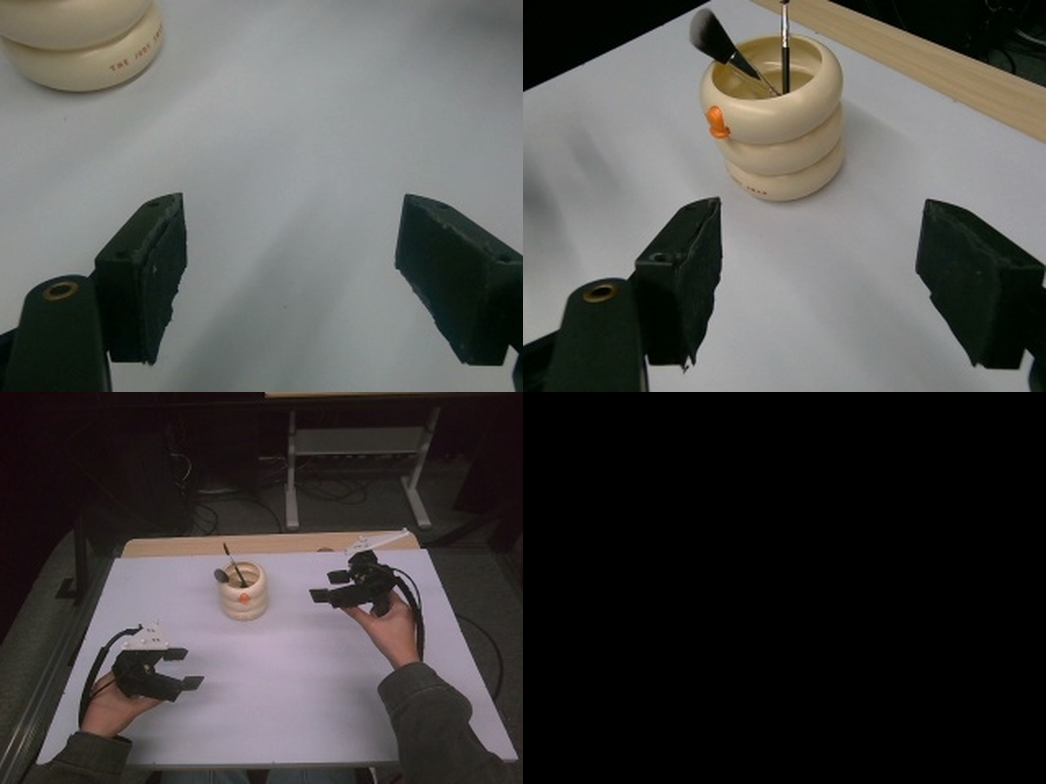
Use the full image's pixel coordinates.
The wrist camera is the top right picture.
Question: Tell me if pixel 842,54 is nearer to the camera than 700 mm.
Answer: yes

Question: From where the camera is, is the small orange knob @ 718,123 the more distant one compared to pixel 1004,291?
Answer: yes

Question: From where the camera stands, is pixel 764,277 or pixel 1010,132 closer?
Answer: pixel 764,277

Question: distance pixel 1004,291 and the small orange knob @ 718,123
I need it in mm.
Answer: roughly 197 mm

